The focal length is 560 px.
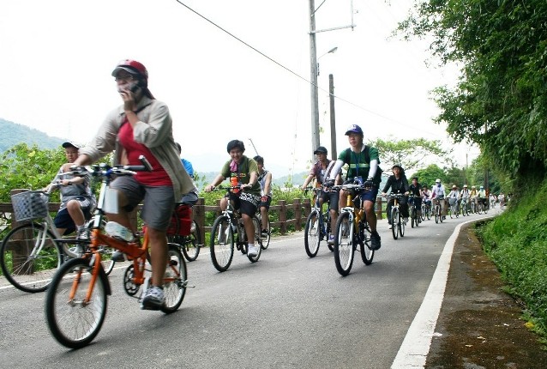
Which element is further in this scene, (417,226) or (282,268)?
(417,226)

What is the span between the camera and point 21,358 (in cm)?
382

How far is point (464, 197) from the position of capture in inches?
1474

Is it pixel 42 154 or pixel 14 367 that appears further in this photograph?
pixel 42 154

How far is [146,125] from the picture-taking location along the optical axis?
4176 mm

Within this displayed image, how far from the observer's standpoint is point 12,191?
740 cm

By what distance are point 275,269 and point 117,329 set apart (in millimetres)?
3794

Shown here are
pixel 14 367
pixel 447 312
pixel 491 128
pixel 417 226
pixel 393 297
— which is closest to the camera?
pixel 14 367

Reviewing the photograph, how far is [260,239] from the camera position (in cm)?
914

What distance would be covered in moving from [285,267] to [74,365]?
502 cm

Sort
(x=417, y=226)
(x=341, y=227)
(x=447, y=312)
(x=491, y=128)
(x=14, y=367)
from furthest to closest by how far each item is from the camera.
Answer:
1. (x=417, y=226)
2. (x=491, y=128)
3. (x=341, y=227)
4. (x=447, y=312)
5. (x=14, y=367)

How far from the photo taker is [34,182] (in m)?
11.3

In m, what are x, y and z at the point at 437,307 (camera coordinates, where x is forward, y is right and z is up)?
(5.22, 1.54, -1.15)

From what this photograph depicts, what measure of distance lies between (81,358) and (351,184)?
526cm

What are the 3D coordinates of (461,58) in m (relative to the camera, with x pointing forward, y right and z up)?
(14.30, 4.84, 3.23)

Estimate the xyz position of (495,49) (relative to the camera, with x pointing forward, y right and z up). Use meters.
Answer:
(8.02, 3.20, 1.94)

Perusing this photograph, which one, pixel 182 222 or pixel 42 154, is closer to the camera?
pixel 182 222

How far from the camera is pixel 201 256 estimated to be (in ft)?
34.6

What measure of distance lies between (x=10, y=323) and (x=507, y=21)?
7228 mm

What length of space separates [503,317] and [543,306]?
66 cm

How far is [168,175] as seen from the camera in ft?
14.5

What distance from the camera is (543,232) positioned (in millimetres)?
10289

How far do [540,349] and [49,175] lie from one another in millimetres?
10288
